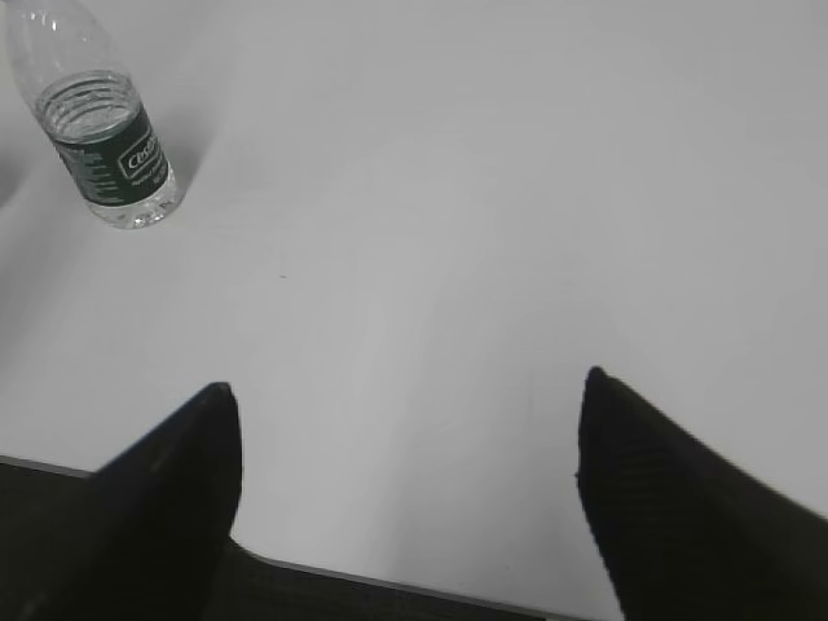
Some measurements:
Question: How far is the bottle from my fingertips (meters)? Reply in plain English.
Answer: The fingertips are 0.323 m from the bottle.

